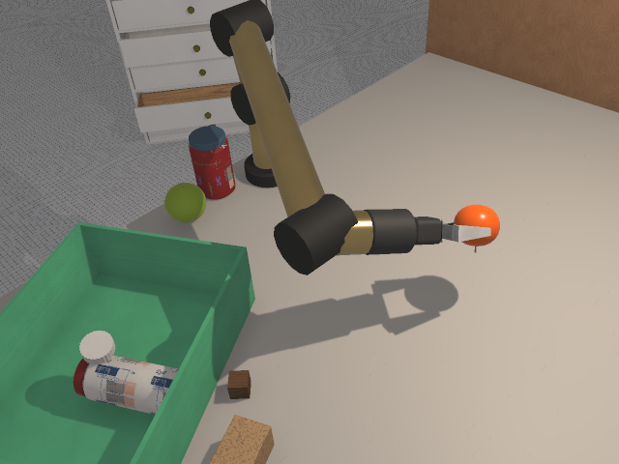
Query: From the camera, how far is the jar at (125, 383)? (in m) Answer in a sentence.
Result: The estimated depth of the jar at (125, 383) from the camera is 0.796 m.
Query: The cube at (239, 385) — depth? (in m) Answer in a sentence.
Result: Looking through the camera, the cube at (239, 385) is about 0.825 m away.
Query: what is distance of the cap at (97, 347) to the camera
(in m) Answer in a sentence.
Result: The range from the camera to the cap at (97, 347) is 0.815 m.
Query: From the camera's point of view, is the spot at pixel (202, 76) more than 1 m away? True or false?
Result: true
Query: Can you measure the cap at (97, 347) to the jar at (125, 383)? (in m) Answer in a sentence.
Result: The direct distance between the cap at (97, 347) and the jar at (125, 383) works out to 0.067 m.
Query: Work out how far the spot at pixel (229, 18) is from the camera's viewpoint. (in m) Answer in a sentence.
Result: The range from the camera to the spot at pixel (229, 18) is 1.015 m.
